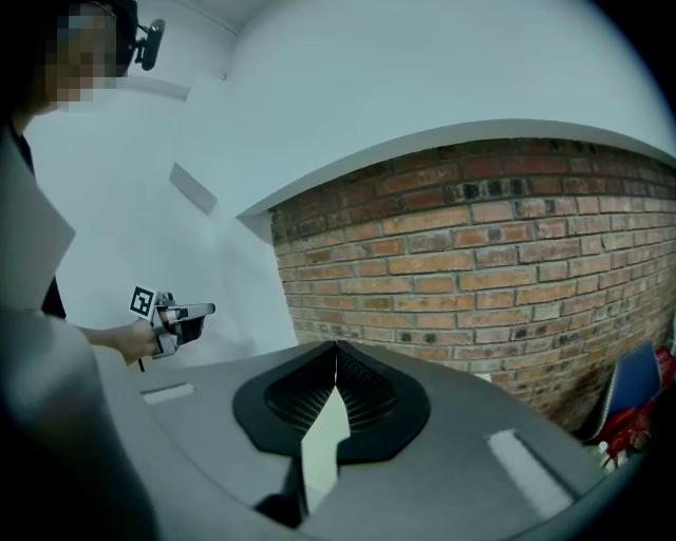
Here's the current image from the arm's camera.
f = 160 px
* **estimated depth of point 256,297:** 60.3 cm
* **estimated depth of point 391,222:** 43.0 cm
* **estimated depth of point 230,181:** 51.4 cm
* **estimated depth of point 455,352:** 39.5 cm
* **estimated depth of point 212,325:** 47.6 cm
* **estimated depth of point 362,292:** 51.4 cm
